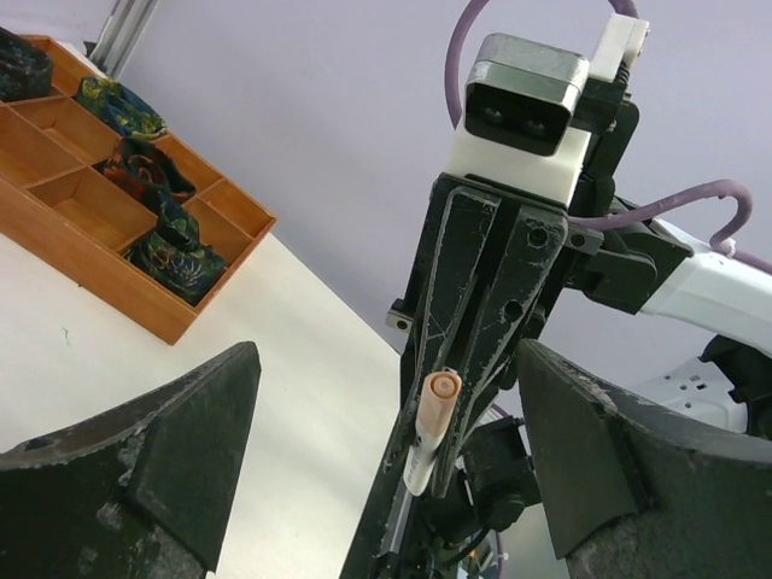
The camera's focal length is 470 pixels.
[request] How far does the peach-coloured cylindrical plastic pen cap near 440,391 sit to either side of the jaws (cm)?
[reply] 1.8 cm right
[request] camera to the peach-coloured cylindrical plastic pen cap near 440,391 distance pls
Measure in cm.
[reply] 15.7 cm
